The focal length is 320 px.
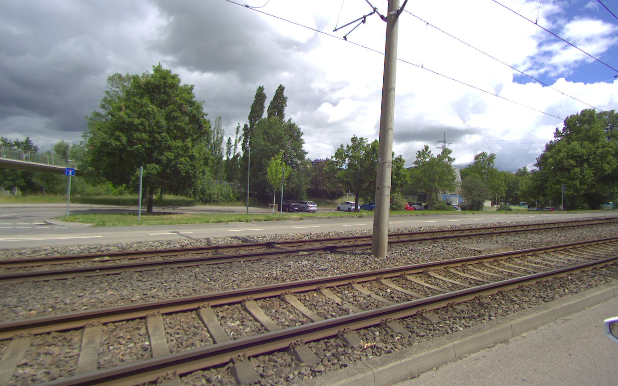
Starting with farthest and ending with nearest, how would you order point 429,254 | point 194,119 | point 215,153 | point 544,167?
point 215,153 → point 544,167 → point 194,119 → point 429,254

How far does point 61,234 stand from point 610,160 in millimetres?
55933

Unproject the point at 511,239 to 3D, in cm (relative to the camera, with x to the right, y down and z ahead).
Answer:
(656, 140, 1038)

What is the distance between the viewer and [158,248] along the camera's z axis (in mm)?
7293

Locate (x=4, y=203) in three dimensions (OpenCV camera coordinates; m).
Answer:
(-24.91, 0.62, 25.70)

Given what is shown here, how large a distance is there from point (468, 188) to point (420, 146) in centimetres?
1721

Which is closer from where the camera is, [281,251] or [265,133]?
[281,251]

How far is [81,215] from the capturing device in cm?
1867

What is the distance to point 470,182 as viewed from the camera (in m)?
41.8

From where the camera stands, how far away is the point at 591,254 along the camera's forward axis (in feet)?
29.7

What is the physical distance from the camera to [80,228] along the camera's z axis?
13.2 m

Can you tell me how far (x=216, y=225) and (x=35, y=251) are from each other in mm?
8054

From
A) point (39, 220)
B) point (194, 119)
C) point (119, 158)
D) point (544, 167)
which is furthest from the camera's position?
point (544, 167)

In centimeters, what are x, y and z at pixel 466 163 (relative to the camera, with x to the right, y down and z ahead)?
(3217, -627, 6582)

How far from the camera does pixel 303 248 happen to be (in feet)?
24.9

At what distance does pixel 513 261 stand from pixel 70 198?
38291 mm

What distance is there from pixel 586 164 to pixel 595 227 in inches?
1340

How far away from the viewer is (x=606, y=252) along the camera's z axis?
31.0 feet

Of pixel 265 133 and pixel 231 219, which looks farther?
pixel 265 133

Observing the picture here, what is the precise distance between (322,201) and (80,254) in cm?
4655

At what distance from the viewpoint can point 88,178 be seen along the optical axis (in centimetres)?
3293

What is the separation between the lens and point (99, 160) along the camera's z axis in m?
21.8

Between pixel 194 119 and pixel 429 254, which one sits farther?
pixel 194 119
